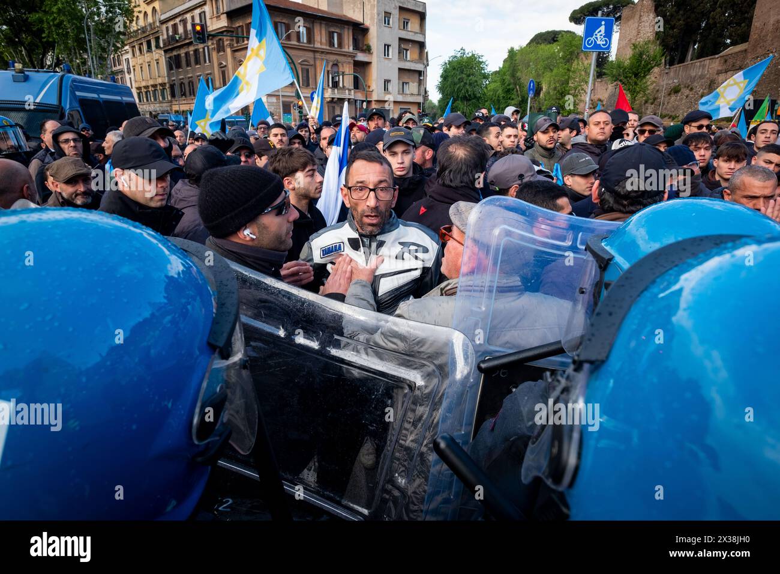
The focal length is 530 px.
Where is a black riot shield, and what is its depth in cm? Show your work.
Location: (348, 397)
Edge pixels: (240, 265), (423, 511)
Apparent span = sqrt((423 - 240)^2 + (511 - 265)^2) = 307 px
True span: about 53.1 cm
Distance = focal length * true span / apparent span = 530 * 53.1 / 307 = 91.7 cm
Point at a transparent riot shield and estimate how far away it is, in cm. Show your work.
Location: (507, 308)
Edge pixels: (431, 517), (545, 210)
Apparent span = sqrt((545 - 431)^2 + (517 - 210)^2) = 327 px
True span: about 63.8 cm
Distance = focal length * true span / apparent span = 530 * 63.8 / 327 = 103.4 cm
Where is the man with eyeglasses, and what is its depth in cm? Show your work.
Location: (375, 241)
Edge pixels: (350, 154), (394, 310)
Apparent span = sqrt((394 - 350)^2 + (310 - 154)^2) = 162 px
True span: about 49.2 cm
Distance = focal length * true span / apparent span = 530 * 49.2 / 162 = 161.0 cm
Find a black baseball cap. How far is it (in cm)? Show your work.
Location: (635, 164)
Edge pixels: (600, 174), (665, 161)
Apparent span = sqrt((665 - 600)^2 + (174 - 161)^2) = 66 px
True span: about 19.5 cm
Distance = focal length * true span / apparent span = 530 * 19.5 / 66 = 156.6 cm
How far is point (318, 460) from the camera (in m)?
0.939
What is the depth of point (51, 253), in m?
0.641
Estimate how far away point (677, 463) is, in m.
0.587
